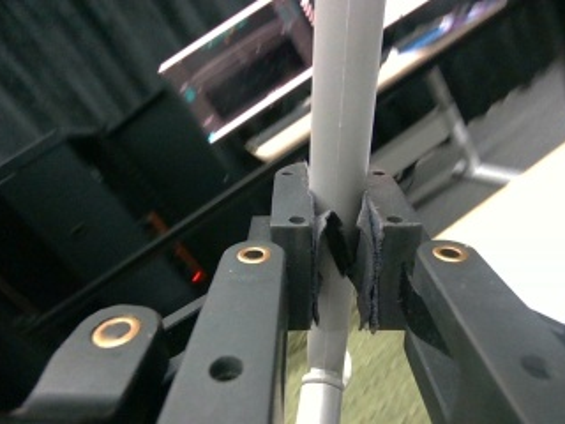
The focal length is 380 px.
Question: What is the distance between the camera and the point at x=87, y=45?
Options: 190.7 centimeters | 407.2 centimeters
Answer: 190.7 centimeters

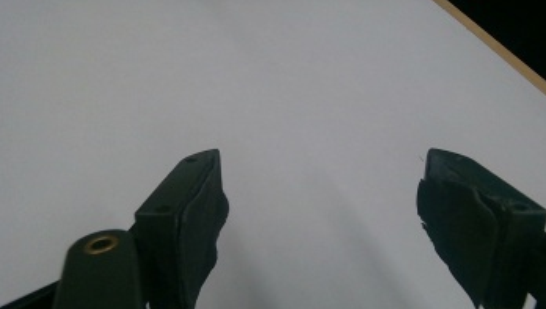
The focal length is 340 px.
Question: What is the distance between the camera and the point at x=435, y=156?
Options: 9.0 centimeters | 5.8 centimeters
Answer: 9.0 centimeters

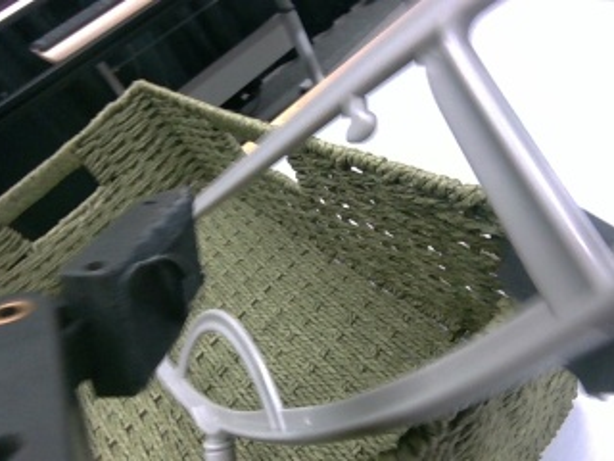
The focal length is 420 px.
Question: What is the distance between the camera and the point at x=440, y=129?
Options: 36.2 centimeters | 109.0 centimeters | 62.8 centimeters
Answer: 36.2 centimeters

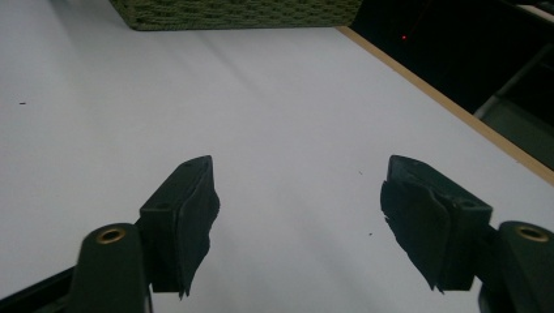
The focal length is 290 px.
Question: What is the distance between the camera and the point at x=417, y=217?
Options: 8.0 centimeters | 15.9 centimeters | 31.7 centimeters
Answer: 8.0 centimeters

